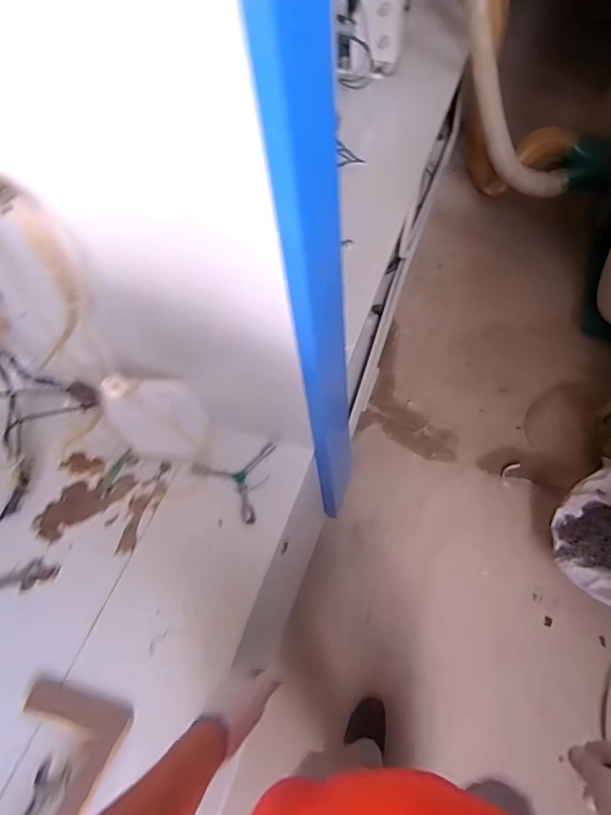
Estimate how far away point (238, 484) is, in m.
1.034
